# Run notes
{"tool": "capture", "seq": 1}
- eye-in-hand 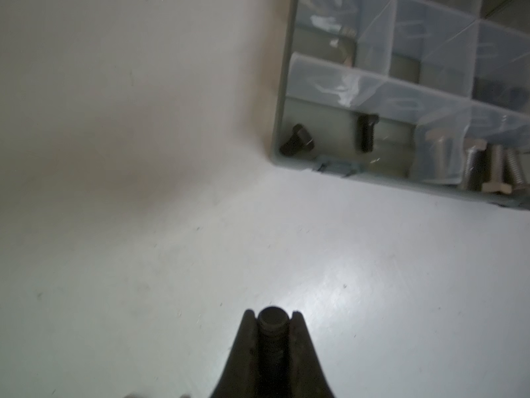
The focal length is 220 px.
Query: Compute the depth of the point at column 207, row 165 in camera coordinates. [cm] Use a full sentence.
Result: The estimated depth of the point at column 207, row 165 from the camera is 20.1cm.
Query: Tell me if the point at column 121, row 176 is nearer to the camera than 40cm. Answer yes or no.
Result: Yes.
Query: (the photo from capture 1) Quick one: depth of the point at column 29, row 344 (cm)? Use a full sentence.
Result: From the look of it, the point at column 29, row 344 is 18.4cm from the camera.
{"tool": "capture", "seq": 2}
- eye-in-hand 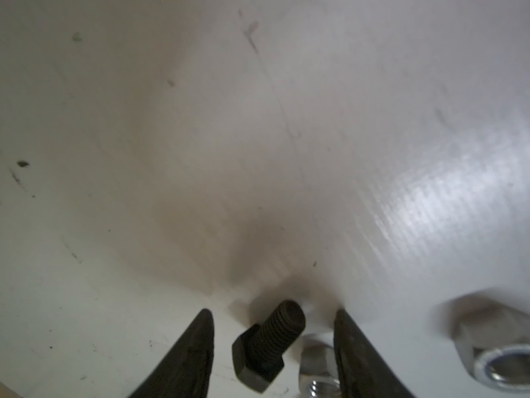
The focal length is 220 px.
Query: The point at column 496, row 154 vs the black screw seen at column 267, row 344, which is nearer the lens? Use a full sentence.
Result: Of the point at column 496, row 154 and the black screw seen at column 267, row 344, the shallower in depth is the point at column 496, row 154.
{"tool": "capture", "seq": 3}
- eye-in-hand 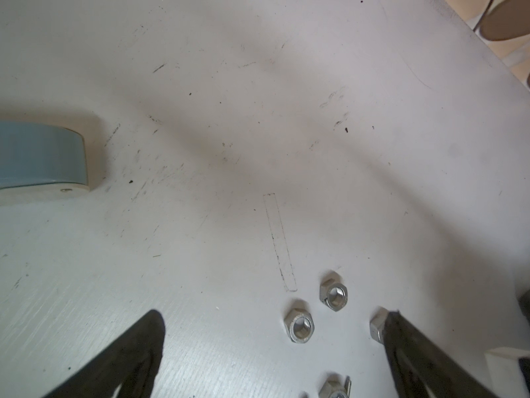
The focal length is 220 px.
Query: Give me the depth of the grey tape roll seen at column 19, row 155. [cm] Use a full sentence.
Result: From the lens, the grey tape roll seen at column 19, row 155 is about 13.3cm away.
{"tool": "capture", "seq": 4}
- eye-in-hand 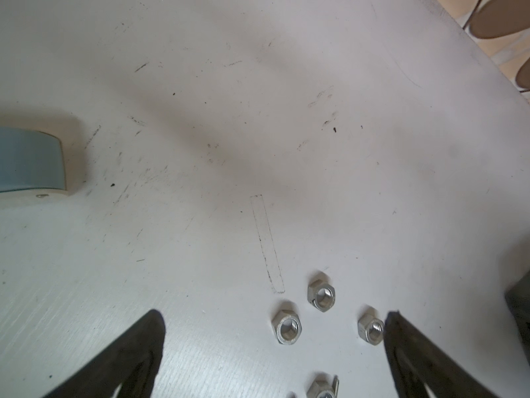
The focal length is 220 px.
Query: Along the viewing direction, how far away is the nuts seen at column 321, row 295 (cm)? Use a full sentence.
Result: The estimated depth of the nuts seen at column 321, row 295 from the camera is 21.9cm.
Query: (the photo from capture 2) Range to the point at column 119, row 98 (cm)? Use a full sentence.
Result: From the lens, the point at column 119, row 98 is about 8.2cm away.
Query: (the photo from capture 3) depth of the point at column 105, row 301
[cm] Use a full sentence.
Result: The point at column 105, row 301 appears at a camera distance of 17.3cm.
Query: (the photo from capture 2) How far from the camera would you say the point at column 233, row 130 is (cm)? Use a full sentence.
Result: The camera sees the point at column 233, row 130 at a depth of 7.5cm.
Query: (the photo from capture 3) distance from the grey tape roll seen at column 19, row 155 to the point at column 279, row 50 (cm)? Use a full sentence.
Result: The direct distance between the grey tape roll seen at column 19, row 155 and the point at column 279, row 50 works out to 22.6cm.
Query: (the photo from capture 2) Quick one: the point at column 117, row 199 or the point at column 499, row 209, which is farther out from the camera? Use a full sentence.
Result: Comparing the point at column 117, row 199 and the point at column 499, row 209, the more distant object is the point at column 117, row 199.
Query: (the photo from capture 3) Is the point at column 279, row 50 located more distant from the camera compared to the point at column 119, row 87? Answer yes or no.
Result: Yes.
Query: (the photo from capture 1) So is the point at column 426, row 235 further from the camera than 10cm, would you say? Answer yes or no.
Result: Yes.
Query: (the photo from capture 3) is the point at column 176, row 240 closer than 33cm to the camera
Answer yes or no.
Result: Yes.
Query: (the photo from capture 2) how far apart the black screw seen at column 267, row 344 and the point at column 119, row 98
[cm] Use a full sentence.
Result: Going straight from the black screw seen at column 267, row 344 to the point at column 119, row 98 covers 10.5cm.
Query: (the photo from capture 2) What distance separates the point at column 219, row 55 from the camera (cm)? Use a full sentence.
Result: The depth at the point at column 219, row 55 is 6.6cm.
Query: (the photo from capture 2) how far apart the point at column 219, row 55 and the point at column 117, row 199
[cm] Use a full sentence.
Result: The point at column 219, row 55 and the point at column 117, row 199 are 7.5cm apart.
